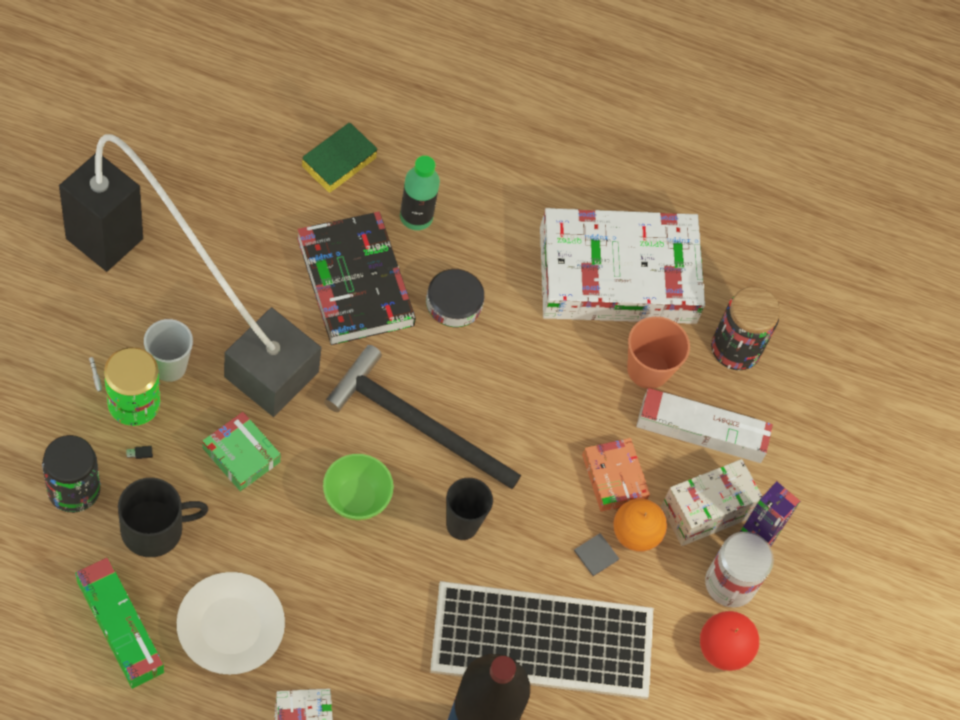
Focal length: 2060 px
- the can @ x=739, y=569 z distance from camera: 281 centimetres
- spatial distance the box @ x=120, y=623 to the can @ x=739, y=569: 84 centimetres
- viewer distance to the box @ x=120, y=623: 275 centimetres
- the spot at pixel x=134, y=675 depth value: 272 centimetres
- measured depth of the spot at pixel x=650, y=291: 305 centimetres
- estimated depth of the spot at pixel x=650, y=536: 288 centimetres
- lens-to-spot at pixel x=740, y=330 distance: 297 centimetres
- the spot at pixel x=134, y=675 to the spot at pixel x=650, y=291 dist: 94 centimetres
